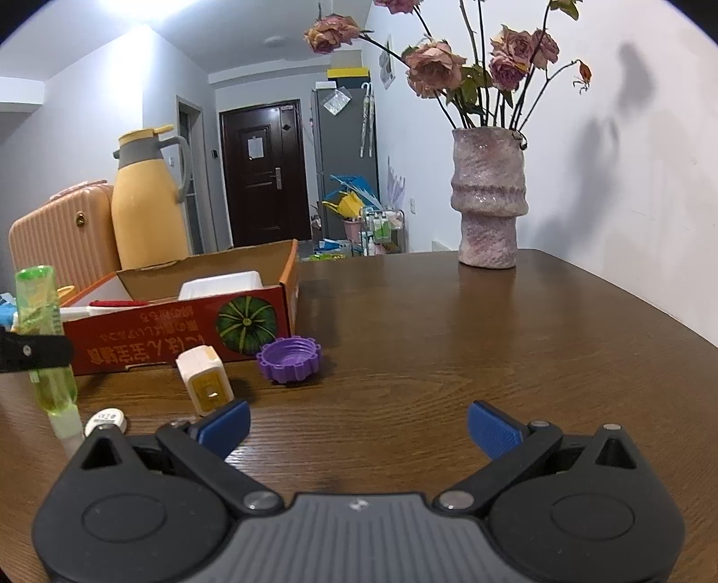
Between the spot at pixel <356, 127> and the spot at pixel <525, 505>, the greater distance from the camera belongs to the spot at pixel <356, 127>.
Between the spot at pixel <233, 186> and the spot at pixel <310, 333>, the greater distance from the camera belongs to the spot at pixel <233, 186>.
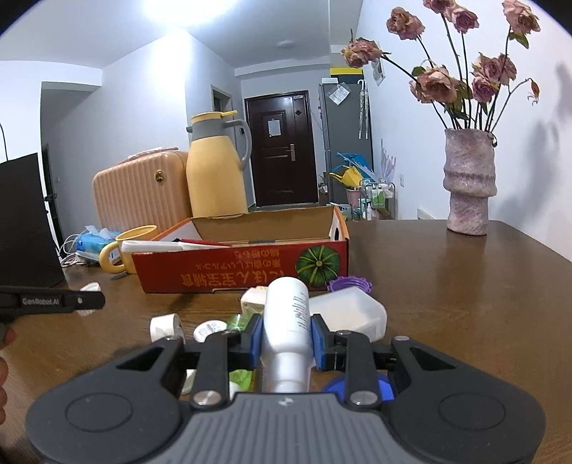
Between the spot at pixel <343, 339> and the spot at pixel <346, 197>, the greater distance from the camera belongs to the spot at pixel <346, 197>.
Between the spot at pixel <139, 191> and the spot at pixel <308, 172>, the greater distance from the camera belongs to the spot at pixel <308, 172>.
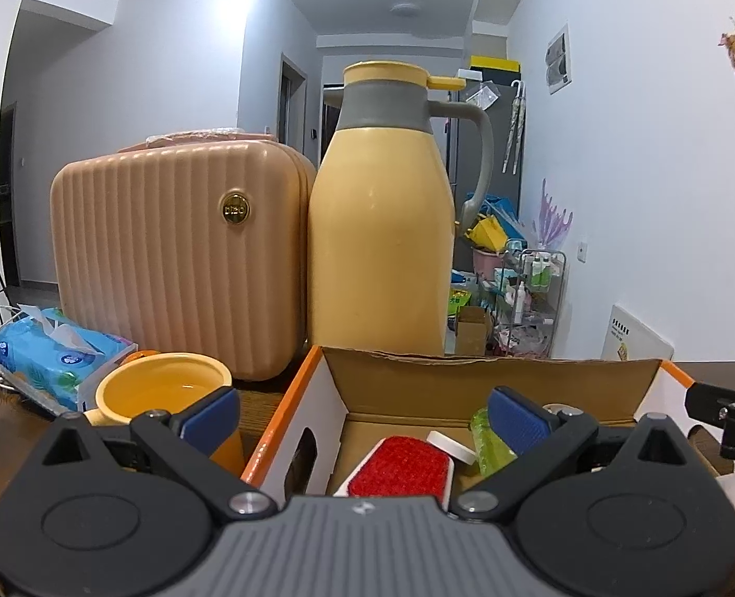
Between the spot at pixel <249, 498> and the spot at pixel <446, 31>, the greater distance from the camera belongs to the spot at pixel <446, 31>.
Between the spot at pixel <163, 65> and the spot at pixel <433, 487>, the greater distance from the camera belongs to the spot at pixel <163, 65>.
